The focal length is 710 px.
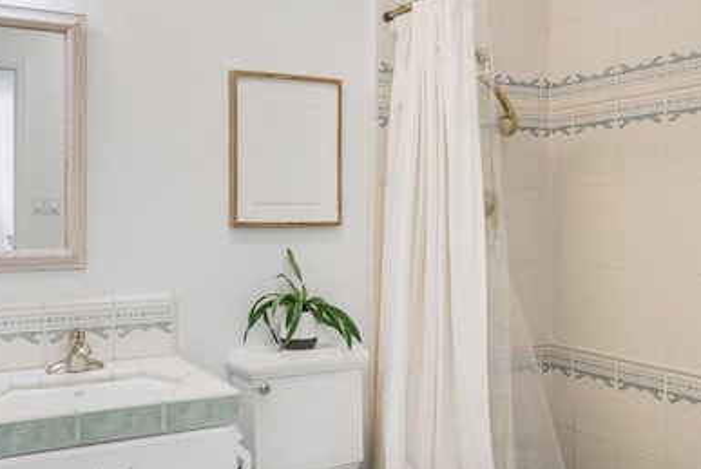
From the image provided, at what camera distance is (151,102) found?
2219 millimetres

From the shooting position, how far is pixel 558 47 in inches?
122

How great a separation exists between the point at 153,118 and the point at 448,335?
1.19 meters

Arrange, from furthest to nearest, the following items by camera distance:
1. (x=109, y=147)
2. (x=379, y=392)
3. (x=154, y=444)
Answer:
(x=379, y=392)
(x=109, y=147)
(x=154, y=444)

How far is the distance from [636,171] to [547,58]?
2.14 ft

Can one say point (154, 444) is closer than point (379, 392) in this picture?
Yes

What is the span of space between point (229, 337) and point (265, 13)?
111cm

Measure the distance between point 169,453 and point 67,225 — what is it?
789mm

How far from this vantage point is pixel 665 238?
2683 mm

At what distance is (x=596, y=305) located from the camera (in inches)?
115

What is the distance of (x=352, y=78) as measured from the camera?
2.62 meters

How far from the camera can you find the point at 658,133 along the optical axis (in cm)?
272

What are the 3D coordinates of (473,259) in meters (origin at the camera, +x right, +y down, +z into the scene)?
(0.38, 0.08, 2.28)

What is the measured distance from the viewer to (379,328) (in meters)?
2.57

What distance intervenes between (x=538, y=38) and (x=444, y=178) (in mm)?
1095

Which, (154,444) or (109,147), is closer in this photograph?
(154,444)

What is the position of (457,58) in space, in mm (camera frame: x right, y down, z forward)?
(332, -555, 2316)

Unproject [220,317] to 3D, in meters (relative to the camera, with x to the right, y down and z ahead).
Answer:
(-0.44, 0.28, 2.33)

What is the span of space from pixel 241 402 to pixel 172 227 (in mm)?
609

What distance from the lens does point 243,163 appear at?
238 centimetres

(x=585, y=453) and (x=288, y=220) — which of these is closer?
(x=288, y=220)

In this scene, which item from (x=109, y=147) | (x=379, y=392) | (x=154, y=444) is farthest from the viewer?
(x=379, y=392)

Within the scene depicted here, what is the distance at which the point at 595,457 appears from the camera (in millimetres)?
2894
